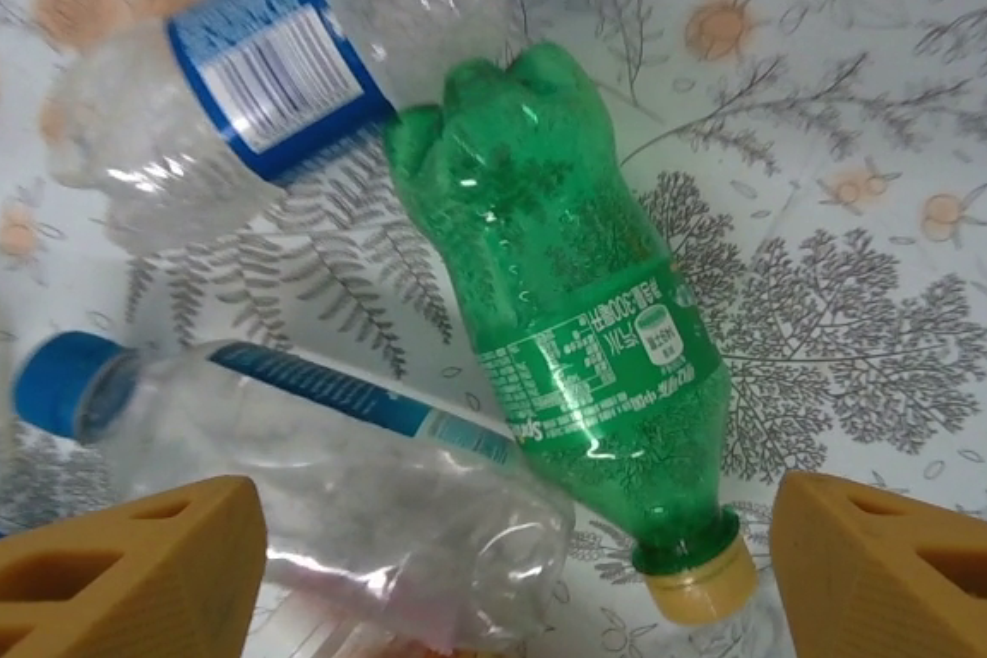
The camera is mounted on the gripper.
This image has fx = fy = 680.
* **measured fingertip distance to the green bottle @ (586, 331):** 0.07 m
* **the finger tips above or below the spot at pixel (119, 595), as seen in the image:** above
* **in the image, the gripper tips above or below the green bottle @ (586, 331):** below
